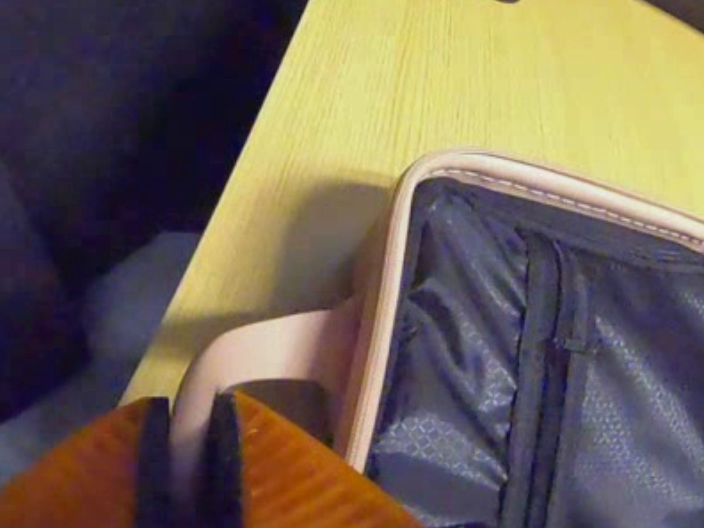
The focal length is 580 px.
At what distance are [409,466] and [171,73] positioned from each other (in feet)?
1.512

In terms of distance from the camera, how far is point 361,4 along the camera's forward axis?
0.374 metres

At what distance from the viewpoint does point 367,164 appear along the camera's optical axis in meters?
0.309

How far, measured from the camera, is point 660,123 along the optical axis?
1.430ft

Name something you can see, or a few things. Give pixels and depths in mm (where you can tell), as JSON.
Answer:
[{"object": "pink handle strap", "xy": [242, 358]}, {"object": "small pink suitcase", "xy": [623, 386], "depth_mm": 233}, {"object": "yellow wooden table", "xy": [477, 84], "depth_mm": 373}]

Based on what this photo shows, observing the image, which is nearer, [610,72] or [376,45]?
[376,45]

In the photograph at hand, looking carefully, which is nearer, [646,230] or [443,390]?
[443,390]

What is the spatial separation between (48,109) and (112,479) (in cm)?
40.8

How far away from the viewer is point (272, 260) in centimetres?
26.6

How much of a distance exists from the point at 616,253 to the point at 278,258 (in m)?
0.164

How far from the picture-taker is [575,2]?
47.3 centimetres

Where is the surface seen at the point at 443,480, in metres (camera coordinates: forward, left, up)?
(0.182, -0.035, -0.084)

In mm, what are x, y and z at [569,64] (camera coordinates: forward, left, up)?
(424, -190, 171)

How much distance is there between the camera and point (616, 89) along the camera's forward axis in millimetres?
432

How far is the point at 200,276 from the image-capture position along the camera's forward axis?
24.9cm

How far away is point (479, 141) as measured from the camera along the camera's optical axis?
34.7 cm

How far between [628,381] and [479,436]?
0.088 meters

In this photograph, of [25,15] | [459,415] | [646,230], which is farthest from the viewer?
[25,15]
